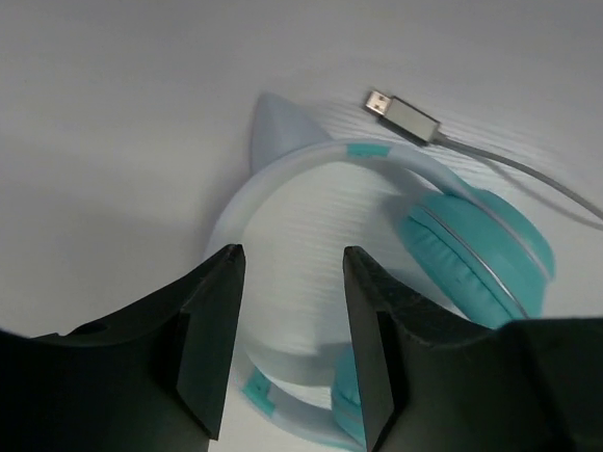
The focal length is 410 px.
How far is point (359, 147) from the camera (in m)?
0.218
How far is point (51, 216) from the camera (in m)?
0.238
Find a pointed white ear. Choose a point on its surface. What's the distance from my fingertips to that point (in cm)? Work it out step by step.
Where the fingertips would meet: at (291, 252), depth ≈ 14.9 cm
Pointed white ear: at (285, 129), depth ≈ 24.5 cm
Forward = object depth - fingertip depth = 24.5 - 14.9 = 9.6 cm
Right of the fingertips ≈ -0.8 cm
Down from the fingertips ≈ -6.4 cm
Total distance = sqrt(forward^2 + right^2 + down^2) = sqrt(9.6^2 + (-0.8)^2 + (-6.4)^2) = 11.6 cm
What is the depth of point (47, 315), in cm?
24.4
